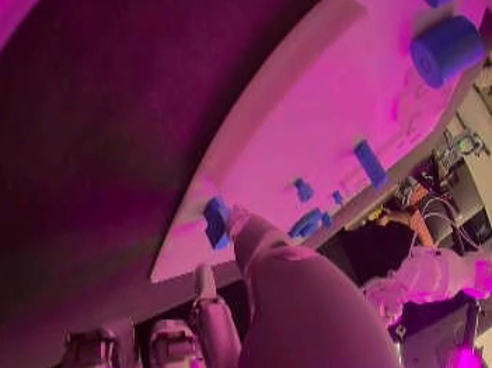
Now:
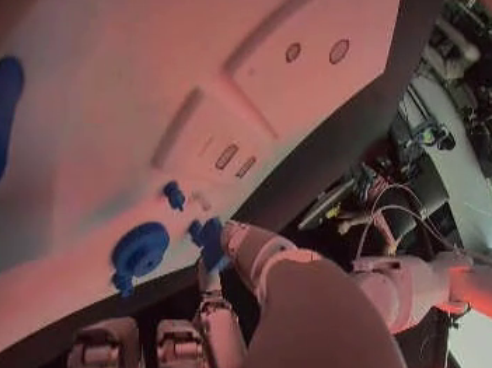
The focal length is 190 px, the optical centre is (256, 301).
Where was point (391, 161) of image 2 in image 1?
[433, 177]
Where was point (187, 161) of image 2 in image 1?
[351, 183]
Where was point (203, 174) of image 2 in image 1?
[350, 189]
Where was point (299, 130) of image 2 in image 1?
[386, 167]
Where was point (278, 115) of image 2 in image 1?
[384, 163]
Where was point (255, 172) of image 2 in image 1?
[360, 188]
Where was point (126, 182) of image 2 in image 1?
[331, 186]
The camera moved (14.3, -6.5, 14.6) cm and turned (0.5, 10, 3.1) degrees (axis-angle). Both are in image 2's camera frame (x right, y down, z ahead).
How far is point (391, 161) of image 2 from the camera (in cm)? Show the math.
Same point in image 1: (433, 177)
Lens distortion: too large to triangulate
Depth by eye ≈ 43.7 cm
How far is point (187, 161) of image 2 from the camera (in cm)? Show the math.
Same point in image 1: (351, 183)
Lens distortion: too large to triangulate
Depth by eye ≈ 12.1 cm
